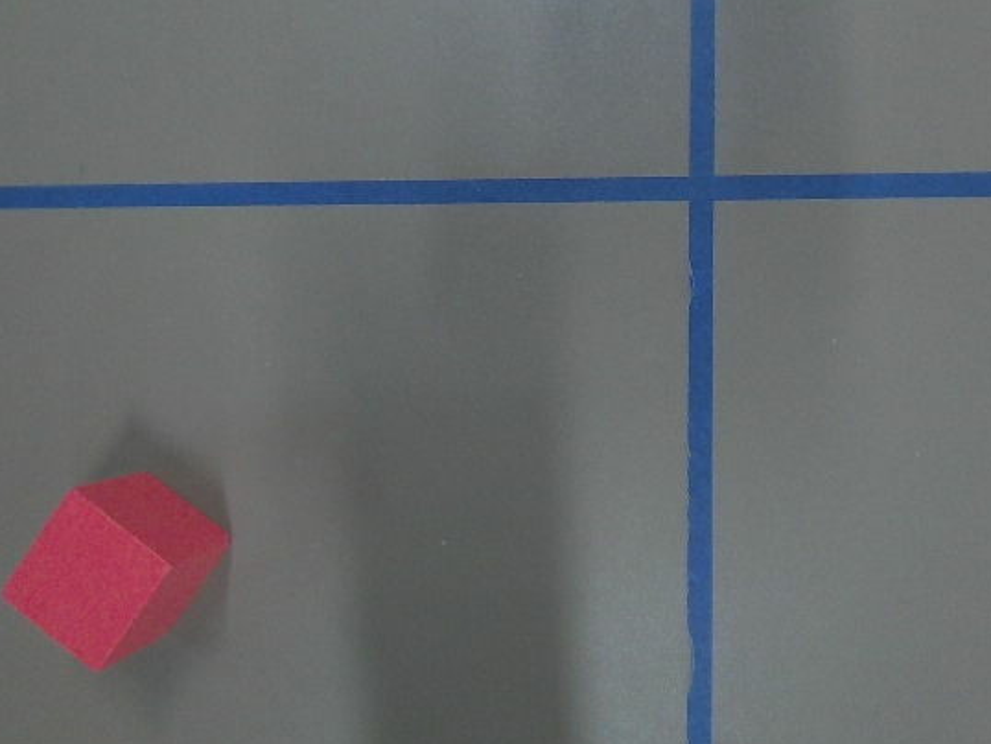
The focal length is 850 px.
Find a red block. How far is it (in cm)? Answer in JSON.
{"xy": [124, 555], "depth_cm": 31.7}
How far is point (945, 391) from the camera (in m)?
0.34
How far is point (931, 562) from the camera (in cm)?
34.2
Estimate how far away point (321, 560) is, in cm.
36.2
